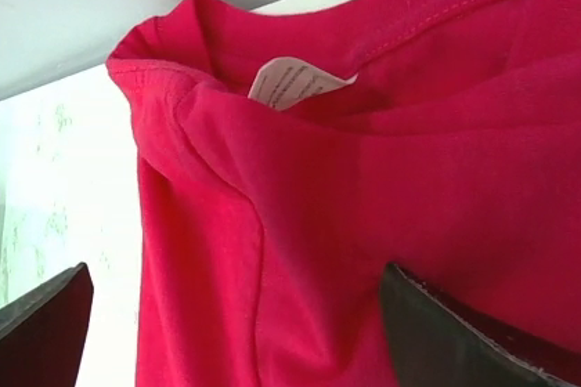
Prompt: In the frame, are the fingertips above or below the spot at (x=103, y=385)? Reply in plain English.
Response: The fingertips appear above the spot at (x=103, y=385) in the frame.

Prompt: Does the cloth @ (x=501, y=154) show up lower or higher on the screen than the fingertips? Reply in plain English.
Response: The cloth @ (x=501, y=154) is higher in the camera image.

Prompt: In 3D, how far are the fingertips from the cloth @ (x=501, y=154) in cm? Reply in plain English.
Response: Looks like 7 cm.

